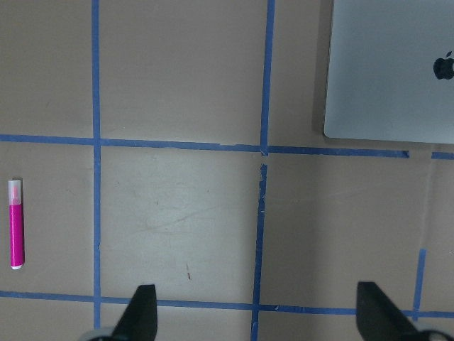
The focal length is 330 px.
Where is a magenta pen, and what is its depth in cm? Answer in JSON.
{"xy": [16, 223], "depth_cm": 48.1}
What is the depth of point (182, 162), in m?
0.47
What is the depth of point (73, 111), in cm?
46.8
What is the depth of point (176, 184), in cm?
47.9
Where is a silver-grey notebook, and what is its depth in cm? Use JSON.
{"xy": [390, 72], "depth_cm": 44.6}
